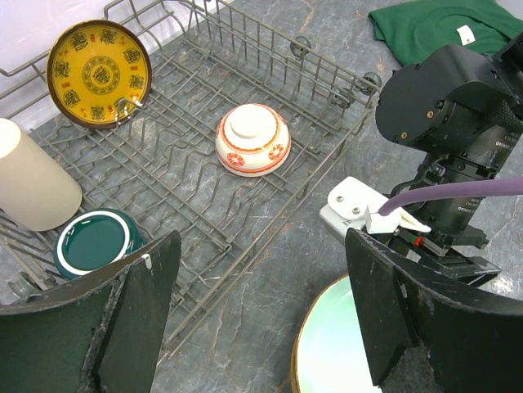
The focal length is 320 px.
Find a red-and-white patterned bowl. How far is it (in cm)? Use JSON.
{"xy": [253, 140], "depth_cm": 42.8}
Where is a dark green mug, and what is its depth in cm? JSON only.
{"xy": [96, 241], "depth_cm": 32.5}
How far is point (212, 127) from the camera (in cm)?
51.1
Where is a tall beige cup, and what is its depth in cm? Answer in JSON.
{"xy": [29, 185], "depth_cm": 35.2}
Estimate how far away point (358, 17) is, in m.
0.646
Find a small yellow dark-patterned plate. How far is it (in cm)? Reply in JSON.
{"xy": [98, 73], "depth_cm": 45.4}
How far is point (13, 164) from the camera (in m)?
0.325
